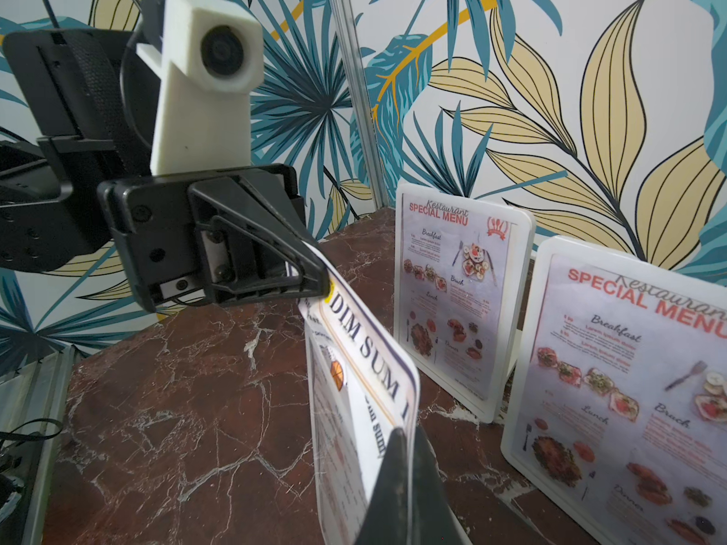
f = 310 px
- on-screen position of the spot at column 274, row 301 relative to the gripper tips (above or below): Above.
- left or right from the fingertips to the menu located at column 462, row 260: Right.
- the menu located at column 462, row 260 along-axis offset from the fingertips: 22.0 centimeters.
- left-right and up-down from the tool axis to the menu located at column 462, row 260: 5.6 centimeters right; 4.4 centimeters down.
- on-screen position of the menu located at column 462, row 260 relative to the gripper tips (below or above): Above.
